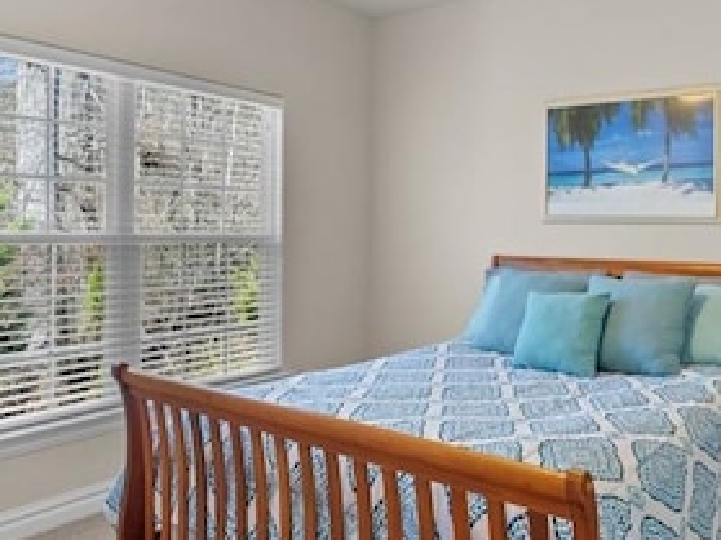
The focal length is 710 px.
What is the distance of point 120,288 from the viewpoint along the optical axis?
11.3 feet

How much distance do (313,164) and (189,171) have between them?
2.71ft

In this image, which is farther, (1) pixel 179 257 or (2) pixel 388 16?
(2) pixel 388 16

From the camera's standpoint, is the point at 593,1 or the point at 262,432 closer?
the point at 262,432

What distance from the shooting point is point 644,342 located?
2665mm

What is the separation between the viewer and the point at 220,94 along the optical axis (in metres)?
3.71

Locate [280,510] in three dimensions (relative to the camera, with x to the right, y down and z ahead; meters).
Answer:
(-0.18, 0.59, 1.87)

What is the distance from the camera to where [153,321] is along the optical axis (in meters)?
3.57

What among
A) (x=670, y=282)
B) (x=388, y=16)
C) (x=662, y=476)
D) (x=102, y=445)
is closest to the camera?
(x=662, y=476)

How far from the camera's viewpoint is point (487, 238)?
4.00 m

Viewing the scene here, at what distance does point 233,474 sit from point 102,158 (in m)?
1.87

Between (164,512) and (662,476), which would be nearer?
(662,476)

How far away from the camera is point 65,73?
10.4 feet

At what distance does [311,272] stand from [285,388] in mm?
1865

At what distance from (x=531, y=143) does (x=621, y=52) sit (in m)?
0.68

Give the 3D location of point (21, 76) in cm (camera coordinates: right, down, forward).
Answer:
(-135, -80, 304)

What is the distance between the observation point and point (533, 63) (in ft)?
12.3

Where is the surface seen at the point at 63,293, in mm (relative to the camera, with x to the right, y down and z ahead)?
(-1238, 81, 3247)

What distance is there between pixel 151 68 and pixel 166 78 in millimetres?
84

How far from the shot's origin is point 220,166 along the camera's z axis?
380 centimetres

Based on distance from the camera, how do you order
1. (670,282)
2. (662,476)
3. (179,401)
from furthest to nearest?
(670,282), (179,401), (662,476)

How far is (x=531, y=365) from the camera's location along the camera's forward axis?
280 cm

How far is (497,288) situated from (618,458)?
162 centimetres
